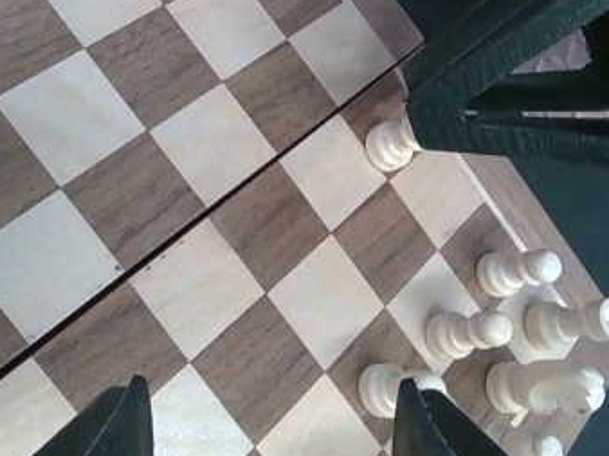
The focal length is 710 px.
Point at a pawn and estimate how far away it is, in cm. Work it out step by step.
Position in the image: (503, 274)
Endpoints: (478, 275), (561, 271)
Apparent size = sqrt((561 - 478)^2 + (275 - 271)^2) = 83 px
Actual size: about 2.7 cm
Distance = focal length * actual size / apparent size = 710 * 2.7 / 83 = 23.1 cm
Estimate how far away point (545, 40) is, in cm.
17.6
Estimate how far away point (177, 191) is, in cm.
20.3
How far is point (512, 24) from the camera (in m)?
0.18
